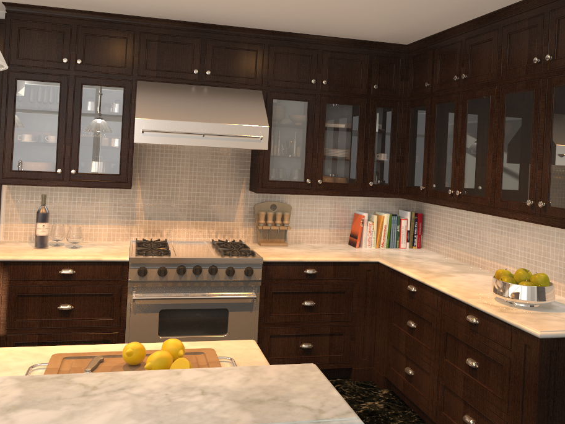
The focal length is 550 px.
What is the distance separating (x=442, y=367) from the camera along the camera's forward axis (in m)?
3.35

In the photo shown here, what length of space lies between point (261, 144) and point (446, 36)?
1.53 m

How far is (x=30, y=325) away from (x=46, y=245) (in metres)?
0.54

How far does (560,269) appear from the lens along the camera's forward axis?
128 inches

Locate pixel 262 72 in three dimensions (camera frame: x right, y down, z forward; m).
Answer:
(-0.15, -1.07, 4.10)

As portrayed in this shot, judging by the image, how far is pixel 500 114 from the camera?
3.27m

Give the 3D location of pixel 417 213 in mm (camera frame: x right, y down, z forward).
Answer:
(1146, 9, 4711)

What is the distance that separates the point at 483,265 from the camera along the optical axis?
3.95 meters

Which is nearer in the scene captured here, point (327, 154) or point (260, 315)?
point (260, 315)

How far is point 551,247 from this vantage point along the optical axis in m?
3.31

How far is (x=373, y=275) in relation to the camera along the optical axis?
13.7 ft

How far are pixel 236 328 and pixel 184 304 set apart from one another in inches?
16.2

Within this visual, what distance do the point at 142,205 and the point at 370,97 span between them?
200 cm

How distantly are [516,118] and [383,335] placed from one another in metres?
1.83

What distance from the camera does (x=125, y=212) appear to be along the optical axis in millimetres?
4246

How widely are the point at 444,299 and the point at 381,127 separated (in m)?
1.62

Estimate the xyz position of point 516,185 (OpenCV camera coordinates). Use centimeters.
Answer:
(134, -16, 315)

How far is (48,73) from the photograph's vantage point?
146 inches

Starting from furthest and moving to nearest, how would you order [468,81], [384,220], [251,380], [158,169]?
[384,220] → [158,169] → [468,81] → [251,380]

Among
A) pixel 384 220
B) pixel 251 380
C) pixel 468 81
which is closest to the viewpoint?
pixel 251 380

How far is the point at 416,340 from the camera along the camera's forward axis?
3.66 m

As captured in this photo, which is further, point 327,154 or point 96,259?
point 327,154

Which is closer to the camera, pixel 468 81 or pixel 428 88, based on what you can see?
pixel 468 81
